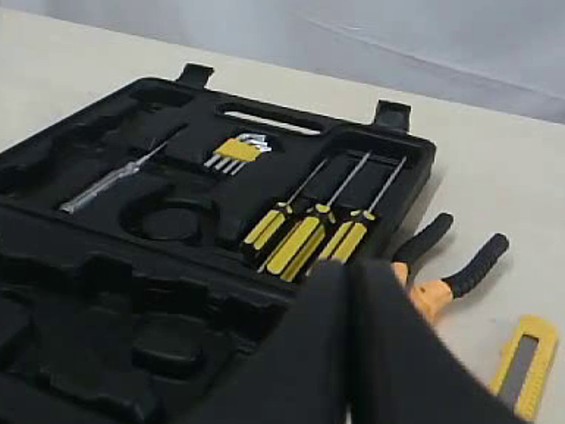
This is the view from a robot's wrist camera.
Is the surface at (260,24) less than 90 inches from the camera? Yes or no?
yes
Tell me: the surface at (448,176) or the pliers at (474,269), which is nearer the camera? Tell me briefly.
Looks like the pliers at (474,269).
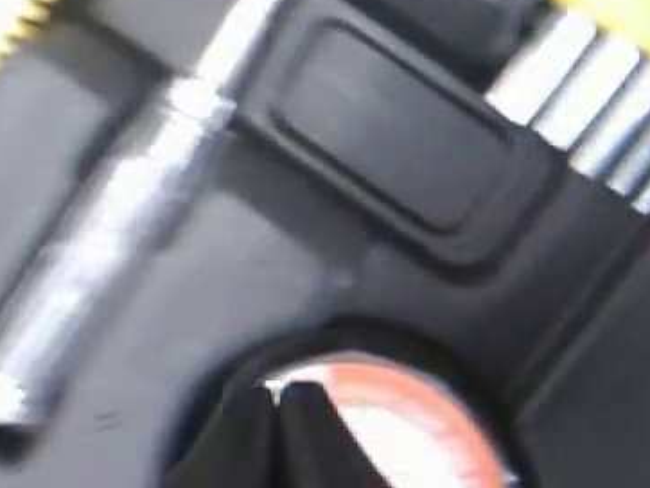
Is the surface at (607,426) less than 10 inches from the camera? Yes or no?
yes
